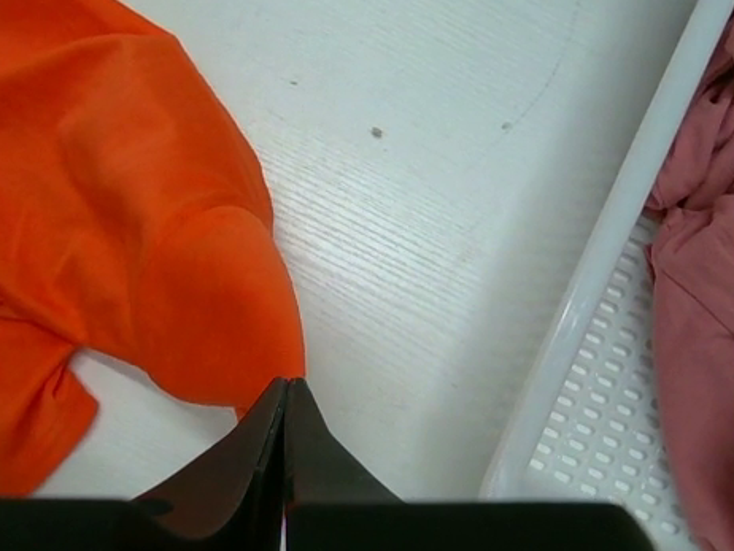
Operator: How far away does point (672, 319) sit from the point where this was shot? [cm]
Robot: 32 cm
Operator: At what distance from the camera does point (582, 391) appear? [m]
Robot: 0.35 m
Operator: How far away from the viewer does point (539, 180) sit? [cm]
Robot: 37 cm
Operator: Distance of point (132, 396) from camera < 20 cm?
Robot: no
